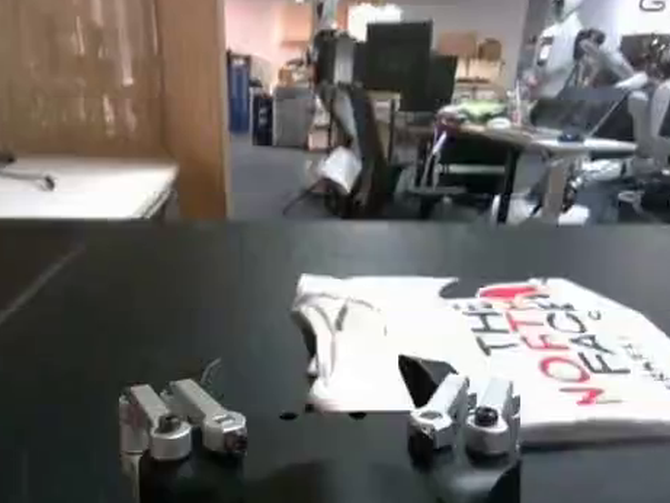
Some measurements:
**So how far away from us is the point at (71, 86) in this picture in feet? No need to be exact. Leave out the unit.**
4

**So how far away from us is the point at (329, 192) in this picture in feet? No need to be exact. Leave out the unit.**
13

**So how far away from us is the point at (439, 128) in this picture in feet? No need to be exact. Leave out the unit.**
8

